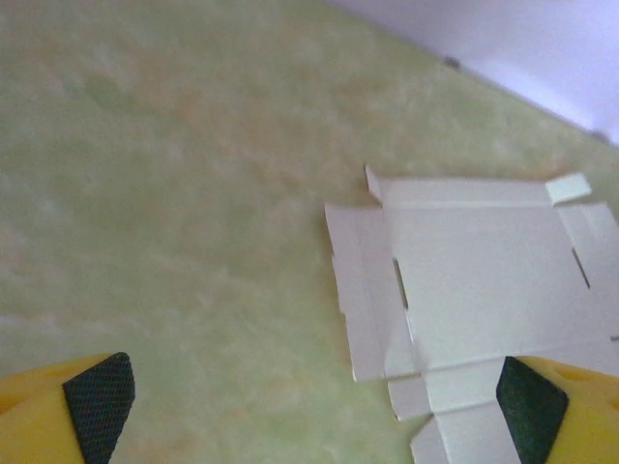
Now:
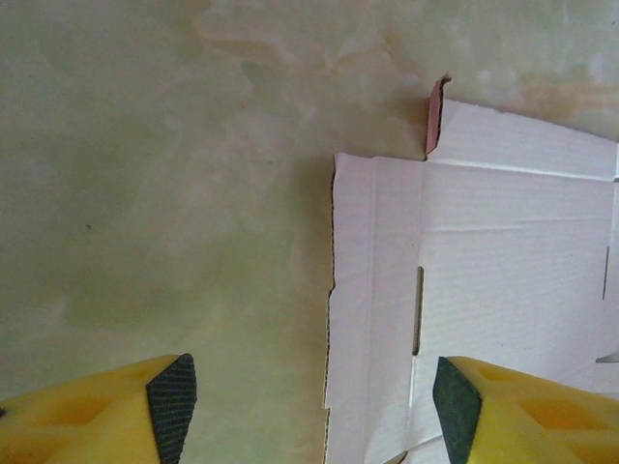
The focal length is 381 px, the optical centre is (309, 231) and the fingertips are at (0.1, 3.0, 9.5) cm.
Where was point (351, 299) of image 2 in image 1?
[351, 272]
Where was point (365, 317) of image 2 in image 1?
[362, 282]
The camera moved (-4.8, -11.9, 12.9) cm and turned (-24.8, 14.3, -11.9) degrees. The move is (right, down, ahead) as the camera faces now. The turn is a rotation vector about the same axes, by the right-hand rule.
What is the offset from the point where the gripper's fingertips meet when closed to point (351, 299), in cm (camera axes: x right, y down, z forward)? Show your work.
Same point in image 1: (351, 272)
Lens distortion: small
Without the rotation = (351, 272) rotated by (24.8, -14.3, 11.9) degrees = (262, 100)
Parallax in y = 100 - 299 = -199 px
Pixels from centre = 100 - 231 = -131 px
Depth = (focal length × move down - pixels from centre × move ahead) / parallax = (381 × (-11.9) - (-131) × 12.9) / (-199) = (-4533.9 - (-1689.9)) / (-199) = -2844 / (-199) = 14.3 cm
Right of the camera = (x - centre x) × depth / focal length = (351 - 309) × 14.3 / 381 = 1.6 cm
Down from the camera = (y - centre y) × depth / focal length = (299 - 231) × 14.3 / 381 = 2.6 cm
Offset = (right, down, depth) - fingertips = (1.6, 2.6, 14.3) - (0.1, 3.0, 9.5) = (1.5, -0.4, 4.8) cm
Is that point where the fingertips would close? no
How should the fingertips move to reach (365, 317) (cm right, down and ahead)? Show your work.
Same point in image 1: (362, 282)
Lens distortion: small
Without the rotation = (362, 282) rotated by (24.8, -14.3, 11.9) degrees = (272, 114)
Parallax in y = 114 - 317 = -203 px
Pixels from centre = 114 - 231 = -117 px
Depth = (focal length × move down - pixels from centre × move ahead) / parallax = (381 × (-11.9) - (-117) × 12.9) / (-203) = (-4533.9 - (-1509.3)) / (-203) = -3024.6 / (-203) = 14.9 cm
Right of the camera = (x - centre x) × depth / focal length = (365 - 309) × 14.9 / 381 = 2.2 cm
Down from the camera = (y - centre y) × depth / focal length = (317 - 231) × 14.9 / 381 = 3.4 cm
Offset = (right, down, depth) - fingertips = (2.2, 3.4, 14.9) - (0.1, 3.0, 9.5) = (2.1, 0.4, 5.4) cm
Is that point where the fingertips would close? no
